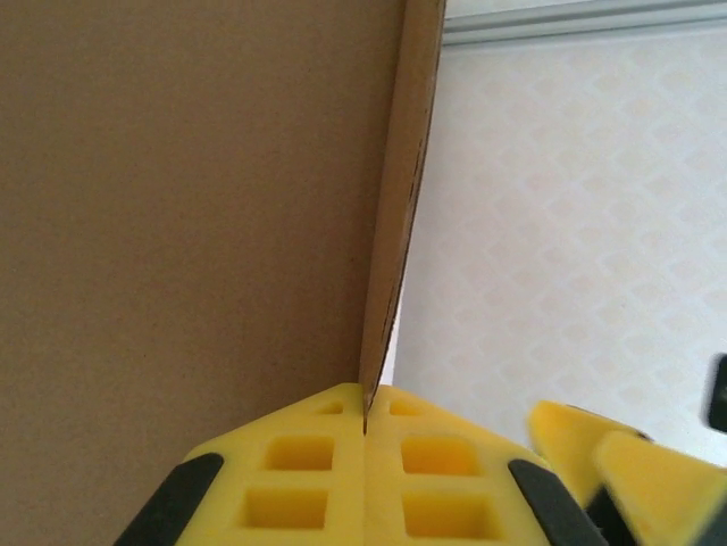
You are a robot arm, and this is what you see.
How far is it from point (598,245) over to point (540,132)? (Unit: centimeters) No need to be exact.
17 centimeters.
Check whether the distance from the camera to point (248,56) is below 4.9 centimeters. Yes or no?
No.
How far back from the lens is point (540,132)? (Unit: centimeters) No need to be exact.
61 centimeters.
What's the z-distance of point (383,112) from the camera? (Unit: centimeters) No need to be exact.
12 centimeters.
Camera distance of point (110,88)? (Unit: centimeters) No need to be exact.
11 centimeters.
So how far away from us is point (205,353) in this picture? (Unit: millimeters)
113 millimeters.
